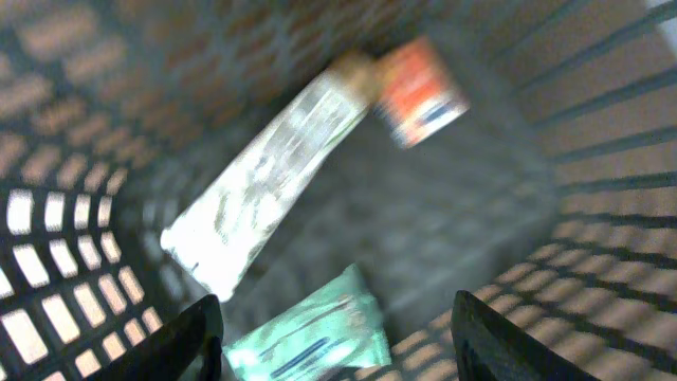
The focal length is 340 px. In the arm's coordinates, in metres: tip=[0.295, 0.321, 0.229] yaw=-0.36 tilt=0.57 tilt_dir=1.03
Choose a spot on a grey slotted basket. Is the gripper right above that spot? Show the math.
Grey slotted basket: pixel (518, 212)
Where the gripper would land: (310, 253)
Error right in the picture ~ 0.195 m
Error up in the picture ~ 0.039 m
Picture right, in the arm's axes = (cos(yaw), sin(yaw)) = (cos(-0.36), sin(-0.36)) = (0.936, -0.352)
Picture up, in the arm's axes = (-sin(yaw), cos(yaw)) = (0.352, 0.936)
Move = error right * picture right + error up * picture up = 0.195 * (0.936, -0.352) + 0.039 * (0.352, 0.936) = (0.196, -0.032) m
Target = tip + move = (0.295, 0.321) + (0.196, -0.032) = (0.491, 0.289) m
Distance to move = sqrt(0.196**2 + (-0.032)**2) = 0.199 m
Lined up (within 0.02 m)? 0.199 >= 0.02, so no
